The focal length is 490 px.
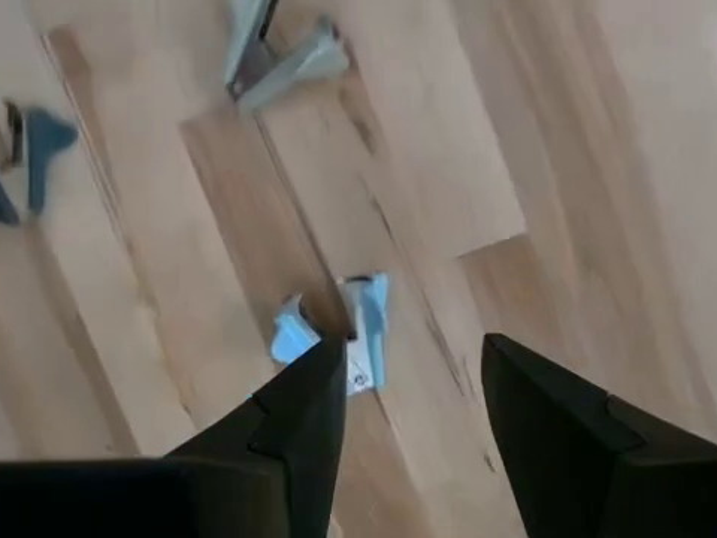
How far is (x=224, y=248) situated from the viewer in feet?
0.75

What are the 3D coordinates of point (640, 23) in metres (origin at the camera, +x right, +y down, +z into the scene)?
(0.112, -0.098, 0.186)

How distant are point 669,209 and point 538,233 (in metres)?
0.05

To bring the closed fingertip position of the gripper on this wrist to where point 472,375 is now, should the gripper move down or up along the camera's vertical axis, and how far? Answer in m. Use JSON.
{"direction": "down", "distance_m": 0.030}

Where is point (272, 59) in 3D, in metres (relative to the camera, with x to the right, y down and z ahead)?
(-0.037, -0.091, 0.210)

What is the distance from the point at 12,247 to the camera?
250 mm

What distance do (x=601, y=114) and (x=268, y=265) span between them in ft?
0.52

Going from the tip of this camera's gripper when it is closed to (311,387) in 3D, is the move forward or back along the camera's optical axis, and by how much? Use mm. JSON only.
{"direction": "back", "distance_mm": 31}

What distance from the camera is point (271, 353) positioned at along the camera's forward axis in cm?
23.3

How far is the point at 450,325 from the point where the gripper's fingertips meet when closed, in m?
0.11

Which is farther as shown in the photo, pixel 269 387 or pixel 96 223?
pixel 96 223

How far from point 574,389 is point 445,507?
18.0cm

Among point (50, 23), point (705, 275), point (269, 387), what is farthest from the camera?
point (50, 23)

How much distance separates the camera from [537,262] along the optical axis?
0.673 ft

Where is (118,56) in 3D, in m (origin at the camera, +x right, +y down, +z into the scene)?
(-0.111, -0.099, 0.226)

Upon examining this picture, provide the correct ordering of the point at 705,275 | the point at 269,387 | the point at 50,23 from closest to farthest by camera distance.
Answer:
the point at 269,387
the point at 705,275
the point at 50,23

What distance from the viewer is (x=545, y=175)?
0.20 metres

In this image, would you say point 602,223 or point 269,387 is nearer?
point 269,387

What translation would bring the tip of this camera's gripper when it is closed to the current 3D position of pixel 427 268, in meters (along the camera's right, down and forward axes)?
(0.017, -0.019, 0.105)

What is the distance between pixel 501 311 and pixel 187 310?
0.15 meters

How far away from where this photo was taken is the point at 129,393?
0.821 feet

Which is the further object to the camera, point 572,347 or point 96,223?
point 96,223

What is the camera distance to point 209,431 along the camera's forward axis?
0.07 metres

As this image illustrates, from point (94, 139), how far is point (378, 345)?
0.17 metres

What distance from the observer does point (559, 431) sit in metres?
0.07

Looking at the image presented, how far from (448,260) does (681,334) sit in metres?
0.10

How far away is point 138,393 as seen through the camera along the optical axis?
0.25 metres
